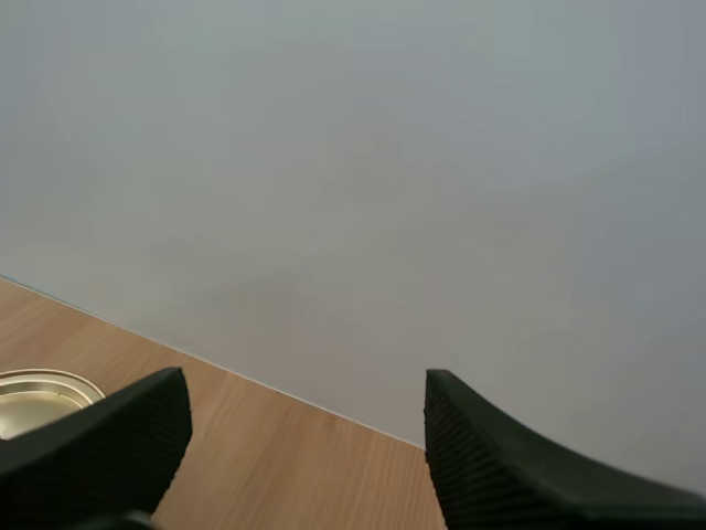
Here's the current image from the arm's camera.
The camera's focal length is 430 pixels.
Of pixel [521, 466] and pixel [544, 380], which one is farther from the camera? Answer in JSON.
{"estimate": "pixel [544, 380]"}

Pixel [520, 444] is it farther from camera than pixel [98, 131]? Answer in JSON.
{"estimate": false}

How far are pixel [373, 458] and pixel [98, 131] from each other in cm? A rough figure will do. Answer in JSON.
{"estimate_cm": 41}

I'd like to know how much farther pixel [277, 288] is than pixel [562, 342] from where the camera is. (in cm) A rough figure will do. Answer in JSON.
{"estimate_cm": 7}

Not the pixel distance, the real one: how far is pixel [277, 288] from pixel [544, 380] in cm? A rough figure will do. Answer in JSON.
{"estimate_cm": 25}

Find the distance between pixel [373, 458] and the camera. (in cm) A rough figure will do. Answer in JSON.
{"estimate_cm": 45}

need distance pixel [521, 466] to pixel [562, 342]
(in cm) A rough figure will do. Answer in JSON.
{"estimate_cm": 30}

